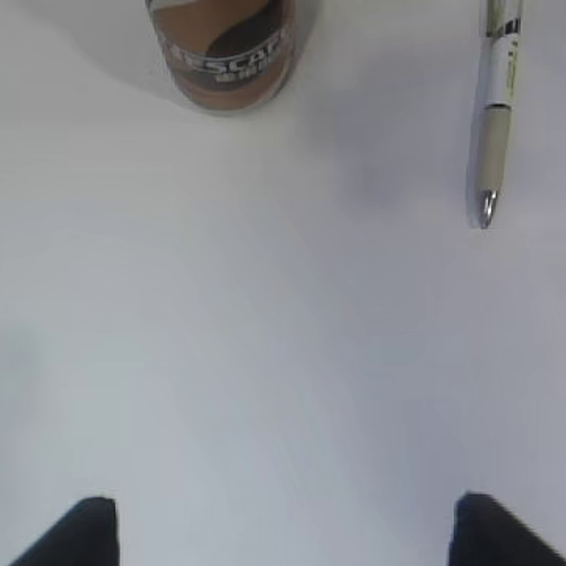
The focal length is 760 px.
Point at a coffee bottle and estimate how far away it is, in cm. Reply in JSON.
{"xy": [228, 47], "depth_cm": 28.5}
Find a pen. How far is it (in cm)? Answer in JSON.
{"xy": [491, 172], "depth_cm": 34.6}
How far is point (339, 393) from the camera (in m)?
0.35
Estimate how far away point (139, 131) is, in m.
0.36
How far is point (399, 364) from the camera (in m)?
0.35
